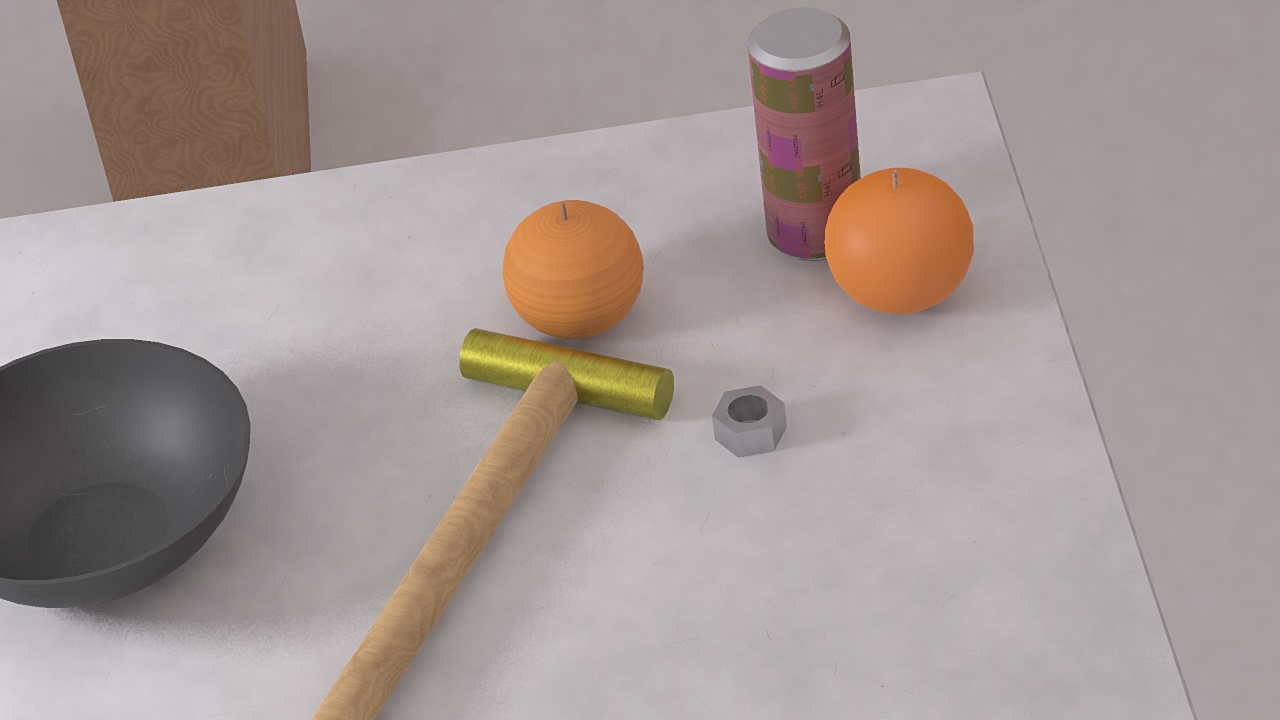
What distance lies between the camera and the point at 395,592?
1449 mm

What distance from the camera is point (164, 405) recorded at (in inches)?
61.37

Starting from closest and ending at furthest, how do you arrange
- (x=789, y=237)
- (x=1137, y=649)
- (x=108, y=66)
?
(x=1137, y=649)
(x=789, y=237)
(x=108, y=66)

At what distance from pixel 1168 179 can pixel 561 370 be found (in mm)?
1640

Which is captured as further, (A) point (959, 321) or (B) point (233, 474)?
(A) point (959, 321)

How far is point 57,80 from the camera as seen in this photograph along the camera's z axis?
11.210 ft

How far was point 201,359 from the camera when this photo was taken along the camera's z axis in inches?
60.61

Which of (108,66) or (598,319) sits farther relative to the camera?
(108,66)

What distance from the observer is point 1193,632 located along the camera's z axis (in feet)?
8.57

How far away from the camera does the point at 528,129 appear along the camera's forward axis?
128.12 inches

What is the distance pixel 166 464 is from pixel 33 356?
8.8 centimetres

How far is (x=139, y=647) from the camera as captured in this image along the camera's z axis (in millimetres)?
1471

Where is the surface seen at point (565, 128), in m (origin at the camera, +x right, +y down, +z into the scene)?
(-0.080, -0.247, 3.249)

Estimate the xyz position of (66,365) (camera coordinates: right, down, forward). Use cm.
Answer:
(-29.4, 0.3, 156.1)

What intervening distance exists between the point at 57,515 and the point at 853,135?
455 mm

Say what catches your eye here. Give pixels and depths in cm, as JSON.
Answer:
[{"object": "nut", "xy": [745, 410], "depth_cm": 154.2}, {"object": "bowl", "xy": [112, 467], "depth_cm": 156.2}]

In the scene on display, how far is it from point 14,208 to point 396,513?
1.82 m

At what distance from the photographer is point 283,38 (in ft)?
10.32
